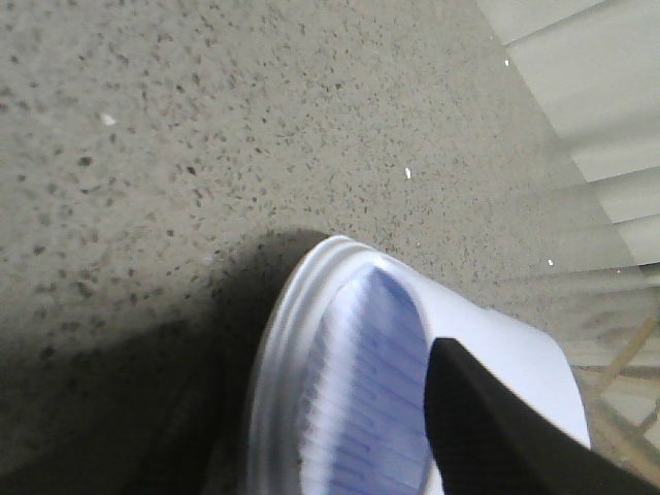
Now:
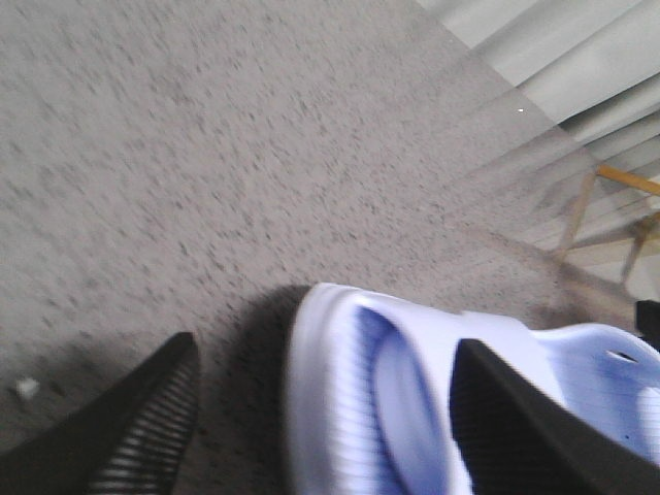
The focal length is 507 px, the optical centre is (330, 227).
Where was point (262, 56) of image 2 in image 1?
[447, 196]
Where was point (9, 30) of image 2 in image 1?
[298, 177]
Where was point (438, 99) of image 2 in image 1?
[557, 238]
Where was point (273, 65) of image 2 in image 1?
[452, 205]
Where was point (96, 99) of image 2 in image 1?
hidden
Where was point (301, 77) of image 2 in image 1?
[468, 217]
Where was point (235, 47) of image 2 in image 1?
[431, 188]
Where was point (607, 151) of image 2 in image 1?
out of view
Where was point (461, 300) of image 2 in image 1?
hidden
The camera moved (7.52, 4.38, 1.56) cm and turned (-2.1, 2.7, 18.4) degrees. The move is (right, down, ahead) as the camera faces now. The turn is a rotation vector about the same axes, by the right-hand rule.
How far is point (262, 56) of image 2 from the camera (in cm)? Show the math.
In image 1: (447, 196)
Lens distortion: small
With the camera's turn undone = (447, 196) rotated by (2.1, -2.7, -18.4) degrees = (404, 147)
Shift in x = 404 − 262 = 142 px
Pixels from centre = 404 − 330 = 74 px
Depth = (focal length × move right − pixels from centre × move ahead) ÷ shift = (507 × 7.52 − 74 × 1.56) ÷ 142 = (3812.64 − 115.44) ÷ 142 = 3697.2 ÷ 142 = 26.0 cm
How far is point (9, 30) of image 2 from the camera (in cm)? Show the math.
In image 1: (298, 177)
Lens distortion: small
With the camera's turn undone = (298, 177) rotated by (2.1, -2.7, -18.4) degrees = (257, 175)
Shift in x = 257 − 9 = 248 px
Pixels from centre = 257 − 330 = -73 px
Depth = (focal length × move right − pixels from centre × move ahead) ÷ shift = (507 × 7.52 − (-73) × 1.56) ÷ 248 = (3812.64 − (-113.88)) ÷ 248 = 3926.52 ÷ 248 = 15.8 cm
